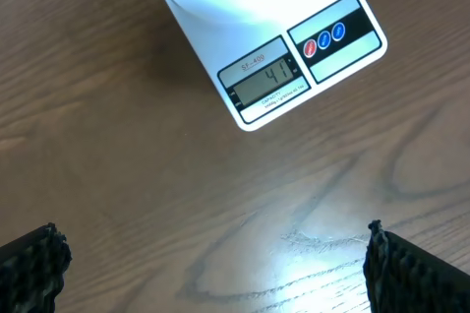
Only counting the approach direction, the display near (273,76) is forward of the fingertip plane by 0.209 meters.
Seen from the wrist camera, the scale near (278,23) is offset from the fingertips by 0.053 meters to the right.
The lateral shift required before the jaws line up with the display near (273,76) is 0.049 meters to the right.
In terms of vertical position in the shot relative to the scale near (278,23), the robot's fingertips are further down.
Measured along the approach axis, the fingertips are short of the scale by 0.226 meters.
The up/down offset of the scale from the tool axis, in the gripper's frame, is 0.038 meters up.
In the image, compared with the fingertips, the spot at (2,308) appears lower.
